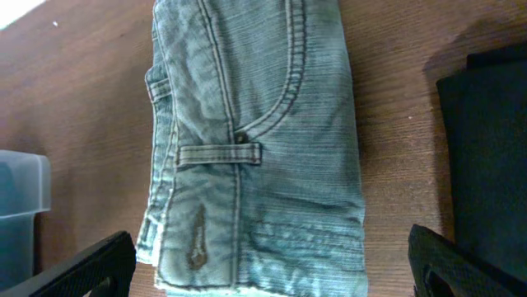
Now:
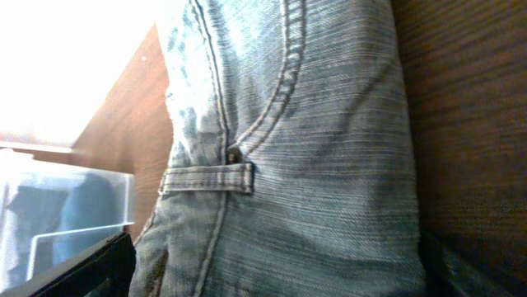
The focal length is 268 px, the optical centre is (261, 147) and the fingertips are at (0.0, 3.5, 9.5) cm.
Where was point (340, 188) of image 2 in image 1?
[325, 158]
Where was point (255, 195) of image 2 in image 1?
[263, 165]
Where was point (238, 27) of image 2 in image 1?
[241, 41]
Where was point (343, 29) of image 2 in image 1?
[329, 66]
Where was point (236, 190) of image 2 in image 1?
[247, 162]
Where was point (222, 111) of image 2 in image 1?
[228, 104]
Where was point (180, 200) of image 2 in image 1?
[201, 171]
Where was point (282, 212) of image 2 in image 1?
[286, 174]
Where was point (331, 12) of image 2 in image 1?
[322, 54]
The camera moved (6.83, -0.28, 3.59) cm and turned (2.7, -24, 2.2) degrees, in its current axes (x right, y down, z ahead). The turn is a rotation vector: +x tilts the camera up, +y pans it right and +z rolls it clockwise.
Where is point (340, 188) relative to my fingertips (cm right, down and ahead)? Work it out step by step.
Same point in image 1: (325, 158)
Lens distortion: small
With the camera's turn undone = (325, 158) rotated by (-2.7, 24, -2.2) degrees = (467, 169)
Shift in x = 467 - 340 = 127 px
Pixels from centre = 467 - 261 = 206 px
Depth = (focal length * move right - pixels from centre * move ahead) / shift = (268 * 6.83 - 206 * 3.59) / 127 = (1830.44 - 739.54) / 127 = 1090.9 / 127 = 8.6 cm
Right of the camera = (x - centre x) * depth / focal length = (340 - 261) * 8.6 / 268 = 2.5 cm
Down from the camera = (y - centre y) * depth / focal length = (188 - 147) * 8.6 / 268 = 1.3 cm
From the fingertips = (right, down, depth) - fingertips = (2.5, 1.3, 8.6) - (0.0, 3.5, 9.5) = (2.5, -2.2, -0.9) cm
Would closing now pinch that exact spot? no
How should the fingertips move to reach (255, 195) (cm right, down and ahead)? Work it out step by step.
Same point in image 1: (263, 165)
Lens distortion: small
With the camera's turn undone = (263, 165) rotated by (-2.7, 24, -2.2) degrees = (384, 178)
Shift in x = 384 - 255 = 129 px
Pixels from centre = 384 - 261 = 123 px
Depth = (focal length * move right - pixels from centre * move ahead) / shift = (268 * 6.83 - 123 * 3.59) / 129 = (1830.44 - 441.57) / 129 = 1388.87 / 129 = 10.8 cm
Right of the camera = (x - centre x) * depth / focal length = (255 - 261) * 10.8 / 268 = -0.2 cm
Down from the camera = (y - centre y) * depth / focal length = (195 - 147) * 10.8 / 268 = 1.9 cm
From the fingertips = (right, down, depth) - fingertips = (-0.2, 1.9, 10.8) - (0.0, 3.5, 9.5) = (-0.2, -1.6, 1.3) cm
Would closing now pinch that exact spot? no
